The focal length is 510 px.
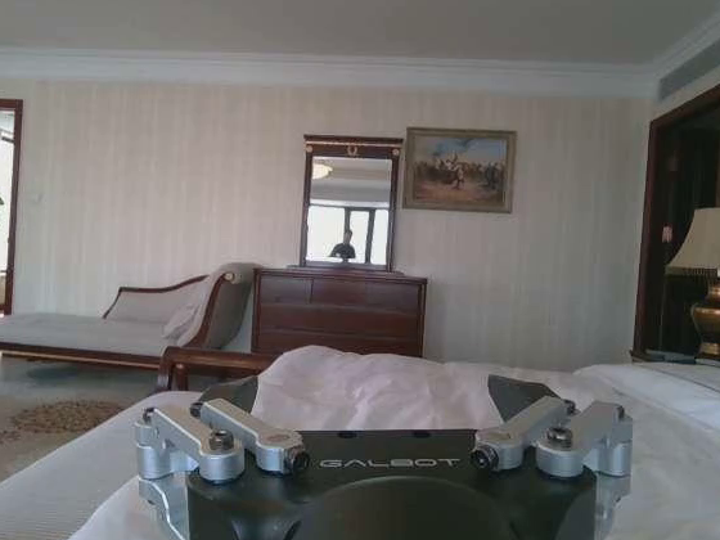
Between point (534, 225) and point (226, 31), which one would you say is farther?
point (534, 225)

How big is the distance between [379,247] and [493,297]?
2.933 feet

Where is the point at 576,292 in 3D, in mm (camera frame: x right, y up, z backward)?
(1547, -161, -3664)

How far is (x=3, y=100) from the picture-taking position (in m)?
3.77

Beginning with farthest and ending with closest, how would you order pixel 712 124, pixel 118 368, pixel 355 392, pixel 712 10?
1. pixel 118 368
2. pixel 712 124
3. pixel 712 10
4. pixel 355 392

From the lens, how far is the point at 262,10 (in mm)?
3043

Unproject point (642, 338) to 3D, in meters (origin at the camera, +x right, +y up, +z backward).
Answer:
(1.915, -0.468, -3.482)

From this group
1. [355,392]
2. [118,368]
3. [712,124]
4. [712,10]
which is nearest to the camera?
[355,392]

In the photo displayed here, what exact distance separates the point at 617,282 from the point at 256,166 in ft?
8.99

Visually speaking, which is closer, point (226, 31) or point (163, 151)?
point (226, 31)

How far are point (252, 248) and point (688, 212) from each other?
2.98 meters

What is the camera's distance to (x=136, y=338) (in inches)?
123.53

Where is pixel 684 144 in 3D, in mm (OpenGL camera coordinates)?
(2119, 820, -3351)

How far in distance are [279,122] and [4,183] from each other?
2.37 m

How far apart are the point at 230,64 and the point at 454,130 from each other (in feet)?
5.64

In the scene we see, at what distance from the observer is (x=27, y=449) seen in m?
2.23

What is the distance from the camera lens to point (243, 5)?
2.98 metres

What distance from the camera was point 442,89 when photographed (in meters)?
3.68

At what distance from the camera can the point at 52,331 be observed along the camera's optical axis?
3.13 m

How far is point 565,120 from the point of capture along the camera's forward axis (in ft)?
11.97

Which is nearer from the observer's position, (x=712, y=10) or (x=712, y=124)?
(x=712, y=10)

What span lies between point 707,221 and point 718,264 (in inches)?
8.60

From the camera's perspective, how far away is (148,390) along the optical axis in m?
3.25
